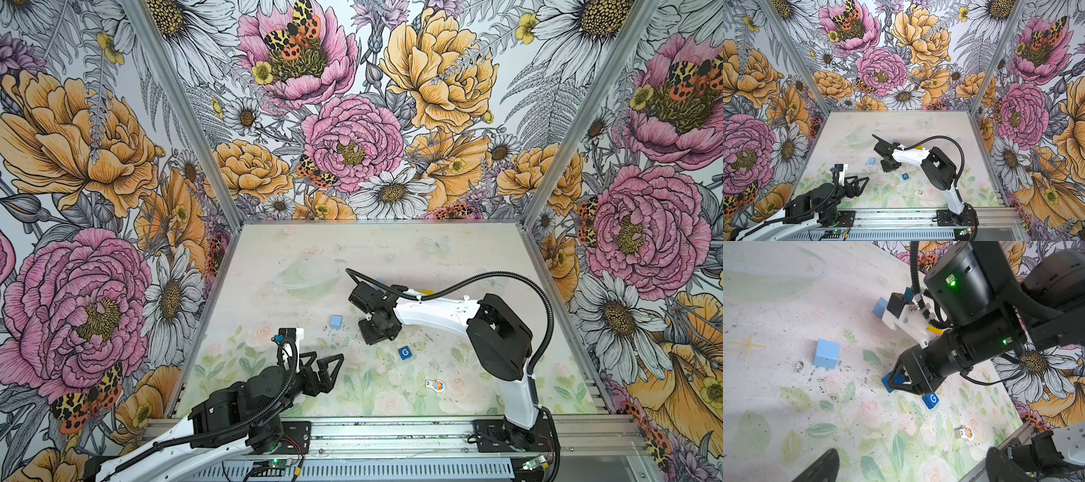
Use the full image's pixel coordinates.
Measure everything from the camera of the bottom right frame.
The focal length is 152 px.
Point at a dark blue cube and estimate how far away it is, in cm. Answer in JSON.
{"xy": [898, 378], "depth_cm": 29.3}
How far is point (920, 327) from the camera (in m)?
0.237
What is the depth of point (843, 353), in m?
0.277
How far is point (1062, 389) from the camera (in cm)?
60.1
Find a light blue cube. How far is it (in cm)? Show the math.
Location: (826, 357)
Endpoints: (824, 367), (830, 341)
Span in pixels = sqrt((830 - 824)^2 + (367 - 341)^2) = 27 px
Physical span: about 3.9 cm
Distance from the camera = focal length * physical span / span in pixels = 152 * 3.9 / 27 = 22.0 cm
